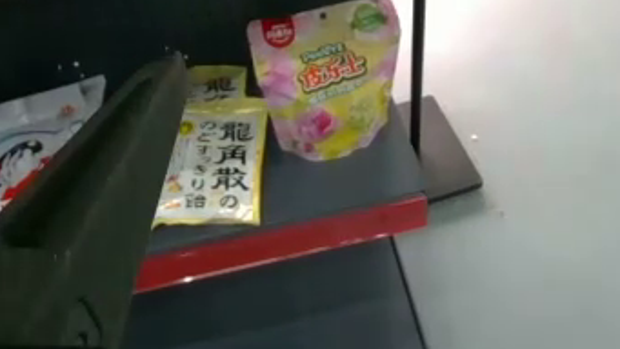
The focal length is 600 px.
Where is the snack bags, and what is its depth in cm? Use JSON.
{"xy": [324, 77], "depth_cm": 68.4}
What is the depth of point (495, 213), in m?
1.254
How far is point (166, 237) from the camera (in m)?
0.676
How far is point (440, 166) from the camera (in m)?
1.313
